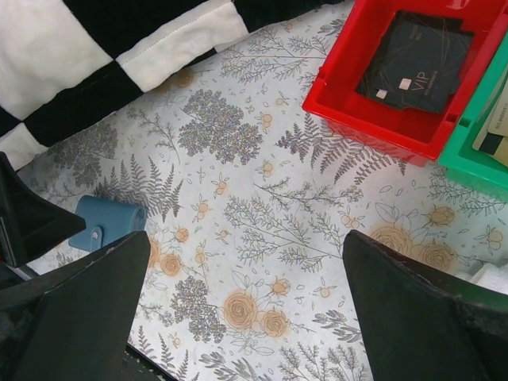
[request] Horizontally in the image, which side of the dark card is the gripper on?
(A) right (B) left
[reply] (B) left
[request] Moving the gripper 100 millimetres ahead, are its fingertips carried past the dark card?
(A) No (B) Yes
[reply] (A) No
